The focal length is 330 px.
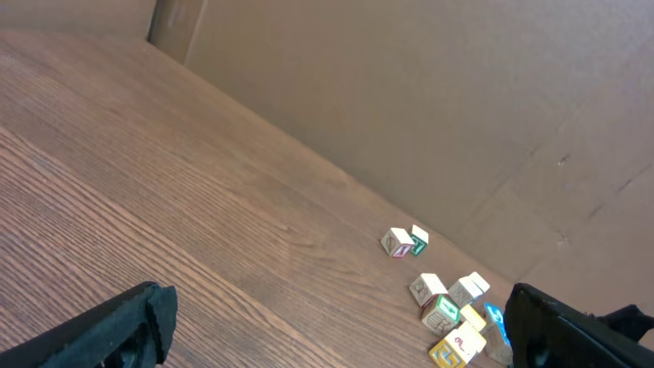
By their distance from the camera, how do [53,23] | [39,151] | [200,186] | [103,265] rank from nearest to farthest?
[103,265]
[39,151]
[200,186]
[53,23]

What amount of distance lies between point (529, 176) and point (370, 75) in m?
0.322

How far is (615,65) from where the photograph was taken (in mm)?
474

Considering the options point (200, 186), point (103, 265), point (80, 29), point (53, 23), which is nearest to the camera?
point (103, 265)

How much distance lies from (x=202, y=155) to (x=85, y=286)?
0.233 metres

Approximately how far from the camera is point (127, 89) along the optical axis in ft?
1.563

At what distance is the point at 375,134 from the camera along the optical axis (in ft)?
2.021

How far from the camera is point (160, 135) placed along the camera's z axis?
1.395 ft

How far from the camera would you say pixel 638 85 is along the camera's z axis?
0.474 m

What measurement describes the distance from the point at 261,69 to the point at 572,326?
0.659 meters

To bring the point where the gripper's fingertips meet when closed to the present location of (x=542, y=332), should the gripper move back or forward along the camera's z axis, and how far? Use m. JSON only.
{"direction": "back", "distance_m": 0.018}

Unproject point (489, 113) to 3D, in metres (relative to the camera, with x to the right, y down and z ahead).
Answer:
(0.267, -0.116, 0.544)

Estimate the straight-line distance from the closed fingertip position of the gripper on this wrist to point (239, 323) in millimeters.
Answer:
207

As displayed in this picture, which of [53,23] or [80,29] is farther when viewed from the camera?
[80,29]

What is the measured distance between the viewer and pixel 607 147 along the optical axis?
0.509 m

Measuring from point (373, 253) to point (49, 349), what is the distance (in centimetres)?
41.9

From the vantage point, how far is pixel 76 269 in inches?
9.39

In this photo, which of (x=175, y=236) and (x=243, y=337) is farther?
(x=175, y=236)

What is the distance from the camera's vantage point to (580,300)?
0.599 m

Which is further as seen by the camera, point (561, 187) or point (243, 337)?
point (561, 187)

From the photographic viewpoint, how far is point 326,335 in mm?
306

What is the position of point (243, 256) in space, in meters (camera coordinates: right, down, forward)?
(-0.084, 0.071, 0.332)

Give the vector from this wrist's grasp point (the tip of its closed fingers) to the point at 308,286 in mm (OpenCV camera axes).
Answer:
(-20, 72, 249)

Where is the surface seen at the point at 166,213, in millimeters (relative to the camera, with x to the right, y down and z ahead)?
(-159, 28, 325)

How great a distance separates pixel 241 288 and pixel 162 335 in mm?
217

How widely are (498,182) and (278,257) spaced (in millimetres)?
420

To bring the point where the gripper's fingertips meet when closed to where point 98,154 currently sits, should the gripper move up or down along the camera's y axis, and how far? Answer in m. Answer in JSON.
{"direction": "up", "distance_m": 0.065}
